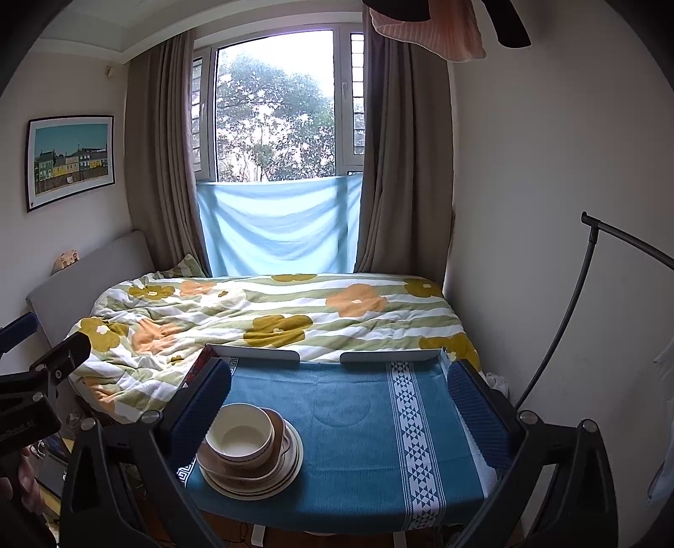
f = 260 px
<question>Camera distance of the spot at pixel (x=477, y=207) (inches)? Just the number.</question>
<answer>42.0</answer>
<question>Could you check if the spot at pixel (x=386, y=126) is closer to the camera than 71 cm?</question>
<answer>nope</answer>
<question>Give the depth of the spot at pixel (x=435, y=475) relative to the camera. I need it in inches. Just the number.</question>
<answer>13.5</answer>
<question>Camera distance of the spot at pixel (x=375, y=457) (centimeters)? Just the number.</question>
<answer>39.5</answer>
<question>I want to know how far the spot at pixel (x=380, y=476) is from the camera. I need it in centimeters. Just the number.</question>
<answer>35.7</answer>
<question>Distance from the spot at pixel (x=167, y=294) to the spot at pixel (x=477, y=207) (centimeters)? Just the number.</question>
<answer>170.0</answer>
